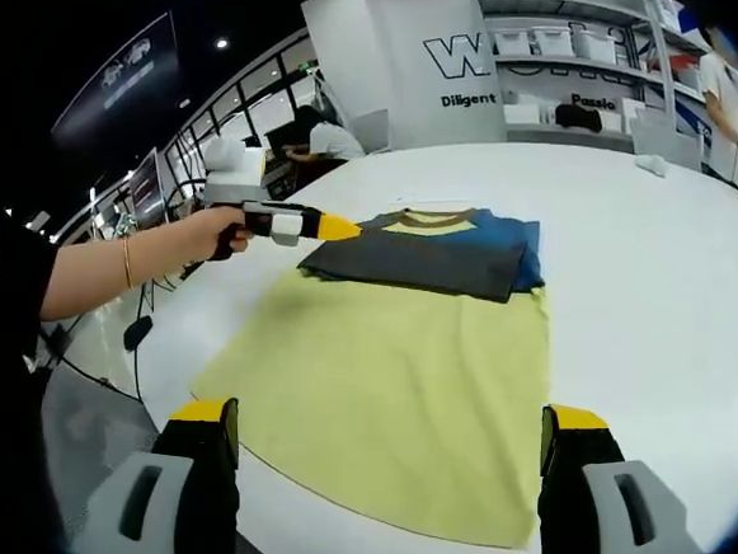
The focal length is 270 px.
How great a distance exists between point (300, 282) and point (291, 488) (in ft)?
0.94

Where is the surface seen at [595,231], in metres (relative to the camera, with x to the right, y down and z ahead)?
(0.331, -0.070, 0.287)

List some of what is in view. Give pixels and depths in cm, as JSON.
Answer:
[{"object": "garment", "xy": [431, 258], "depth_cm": 33.5}, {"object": "yellow-green template", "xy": [393, 385], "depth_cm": 21.1}]

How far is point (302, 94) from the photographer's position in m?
2.95

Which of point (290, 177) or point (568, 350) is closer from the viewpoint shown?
point (568, 350)

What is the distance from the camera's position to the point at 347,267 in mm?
372

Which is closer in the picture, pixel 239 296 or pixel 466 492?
pixel 466 492

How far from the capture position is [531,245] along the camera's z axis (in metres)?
0.29

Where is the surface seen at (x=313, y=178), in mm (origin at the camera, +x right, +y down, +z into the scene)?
(-484, -845, 2159)

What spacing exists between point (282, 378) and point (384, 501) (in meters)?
0.16

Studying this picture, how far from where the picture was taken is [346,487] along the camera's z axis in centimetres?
14.7

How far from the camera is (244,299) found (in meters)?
0.40

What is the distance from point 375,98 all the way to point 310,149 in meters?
0.82

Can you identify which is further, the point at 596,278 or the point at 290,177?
the point at 290,177

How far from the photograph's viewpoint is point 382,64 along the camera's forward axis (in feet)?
6.22

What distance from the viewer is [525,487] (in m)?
0.11

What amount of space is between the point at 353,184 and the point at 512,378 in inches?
27.89

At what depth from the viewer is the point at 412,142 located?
247.2 centimetres
